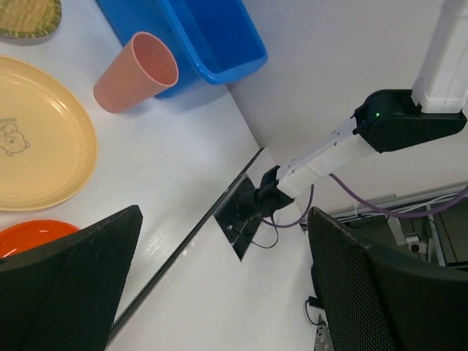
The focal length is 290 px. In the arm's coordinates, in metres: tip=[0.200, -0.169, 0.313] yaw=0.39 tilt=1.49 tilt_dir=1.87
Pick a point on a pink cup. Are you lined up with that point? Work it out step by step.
Pink cup: at (127, 84)
Going straight down, the gripper lands at: (17, 285)
Offset right in the picture ≈ 0.016 m
Offset up in the picture ≈ 0.279 m
Picture right, in the arm's axes = (cos(yaw), sin(yaw)) = (cos(0.39), sin(0.39)) = (0.925, 0.380)
Picture up, in the arm's axes = (-sin(yaw), cos(yaw)) = (-0.380, 0.925)
Move = offset right × picture right + offset up × picture up = 0.016 × (0.925, 0.380) + 0.279 × (-0.380, 0.925) = (-0.091, 0.264) m
Target = tip + move = (0.200, -0.169) + (-0.091, 0.264) = (0.109, 0.095) m
Distance to move = √((-0.091)² + 0.264²) = 0.279 m
Lined up (within 0.02 m)? 0.279 ≥ 0.02, so no
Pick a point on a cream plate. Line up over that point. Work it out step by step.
Cream plate: at (47, 134)
Going straight down, the gripper lands at: (17, 285)
Offset right in the picture ≈ -0.036 m (measured in the arm's xy plane; from this camera angle, the point appears right of the landing spot)
Offset up in the picture ≈ 0.190 m
Picture right, in the arm's axes = (cos(yaw), sin(yaw)) = (cos(0.39), sin(0.39)) = (0.925, 0.380)
Picture up, in the arm's axes = (-sin(yaw), cos(yaw)) = (-0.380, 0.925)
Move = offset right × picture right + offset up × picture up = -0.036 × (0.925, 0.380) + 0.190 × (-0.380, 0.925) = (-0.105, 0.162) m
Target = tip + move = (0.200, -0.169) + (-0.105, 0.162) = (0.095, -0.007) m
Distance to move = √((-0.105)² + 0.162²) = 0.193 m
Lined up before the move (within 0.02 m)? 0.193 ≥ 0.02, so no
